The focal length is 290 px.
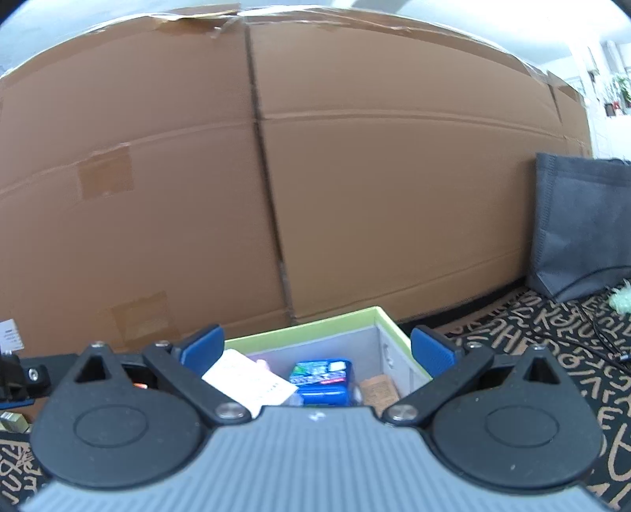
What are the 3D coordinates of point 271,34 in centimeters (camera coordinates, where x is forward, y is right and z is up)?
(25.5, -5.6, 28.4)

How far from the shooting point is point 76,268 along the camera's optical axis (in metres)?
0.23

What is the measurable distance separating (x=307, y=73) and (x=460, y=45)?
1.012 feet

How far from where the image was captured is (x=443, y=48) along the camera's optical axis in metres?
0.33

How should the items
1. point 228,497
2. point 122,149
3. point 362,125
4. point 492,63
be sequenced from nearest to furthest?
point 228,497 → point 122,149 → point 362,125 → point 492,63

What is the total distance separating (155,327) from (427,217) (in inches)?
13.68

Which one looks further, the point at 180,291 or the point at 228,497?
the point at 180,291

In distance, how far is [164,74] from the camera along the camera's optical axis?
0.22 m

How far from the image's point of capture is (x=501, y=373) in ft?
0.25

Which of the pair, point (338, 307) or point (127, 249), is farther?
point (338, 307)

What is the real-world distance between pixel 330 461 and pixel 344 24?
0.44 metres

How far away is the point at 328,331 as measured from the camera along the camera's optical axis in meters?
0.27

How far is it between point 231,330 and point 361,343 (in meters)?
0.14

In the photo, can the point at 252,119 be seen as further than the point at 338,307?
No

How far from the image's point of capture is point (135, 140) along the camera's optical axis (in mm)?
229

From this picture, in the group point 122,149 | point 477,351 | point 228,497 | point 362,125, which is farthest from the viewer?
point 362,125

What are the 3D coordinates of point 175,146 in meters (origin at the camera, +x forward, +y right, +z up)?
(0.246, -0.143, 0.127)

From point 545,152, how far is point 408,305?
0.47 meters

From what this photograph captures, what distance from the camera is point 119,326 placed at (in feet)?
0.83

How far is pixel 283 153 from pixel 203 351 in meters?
0.24

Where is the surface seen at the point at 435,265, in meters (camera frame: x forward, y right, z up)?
(0.369, 0.156, 0.011)

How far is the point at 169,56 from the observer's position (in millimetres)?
220

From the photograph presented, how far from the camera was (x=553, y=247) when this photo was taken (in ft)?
1.34
